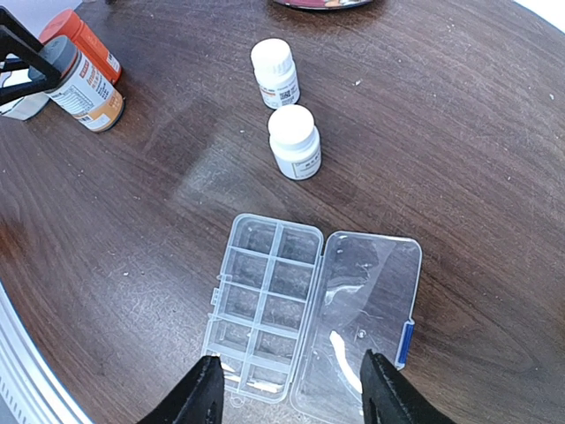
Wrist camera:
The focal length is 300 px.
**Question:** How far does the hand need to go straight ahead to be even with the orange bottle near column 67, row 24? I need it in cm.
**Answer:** I'd say 19.5 centimetres.

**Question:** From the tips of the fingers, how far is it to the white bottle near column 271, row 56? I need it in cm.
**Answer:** It's 19.8 centimetres.

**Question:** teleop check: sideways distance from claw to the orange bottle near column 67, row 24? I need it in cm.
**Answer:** It's 22.0 centimetres to the left.

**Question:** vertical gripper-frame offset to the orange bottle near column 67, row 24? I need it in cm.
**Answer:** Target offset 17.5 centimetres up.

